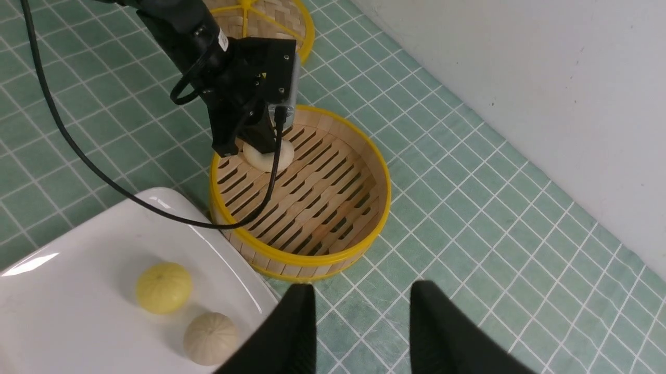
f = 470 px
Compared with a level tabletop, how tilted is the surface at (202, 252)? 15 degrees
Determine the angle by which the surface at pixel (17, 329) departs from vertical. 84 degrees
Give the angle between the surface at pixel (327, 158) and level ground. 1 degree
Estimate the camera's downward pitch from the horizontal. 56 degrees
